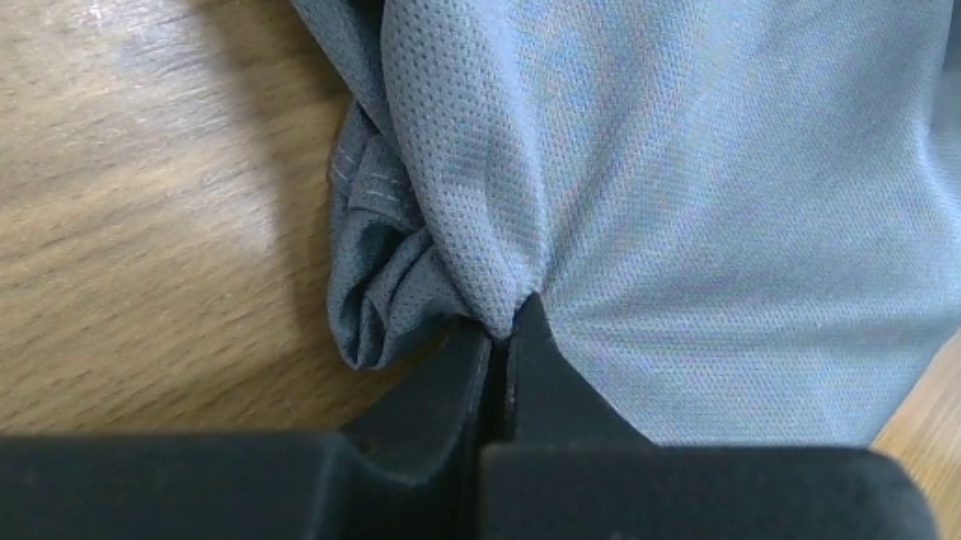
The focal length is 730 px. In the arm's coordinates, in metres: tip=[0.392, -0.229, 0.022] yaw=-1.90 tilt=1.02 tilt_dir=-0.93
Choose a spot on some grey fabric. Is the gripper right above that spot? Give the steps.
Grey fabric: at (647, 12)
Where the gripper would land: (484, 302)
Gap right in the image ~ 0.029 m
Gap up in the image ~ 0.062 m
Image right, in the arm's axes = (cos(yaw), sin(yaw)) = (cos(-1.90), sin(-1.90)) = (-0.323, -0.946)
Image up, in the arm's axes = (-sin(yaw), cos(yaw)) = (0.946, -0.323)
Move = gap right * image right + gap up * image up = 0.029 * (-0.323, -0.946) + 0.062 * (0.946, -0.323) = (0.049, -0.047) m
Target = tip + move = (0.392, -0.229) + (0.049, -0.047) = (0.441, -0.276) m
Length of the move = sqrt(0.049**2 + (-0.047)**2) = 0.068 m
Lined up (within 0.02 m)? 0.068 >= 0.02, so no
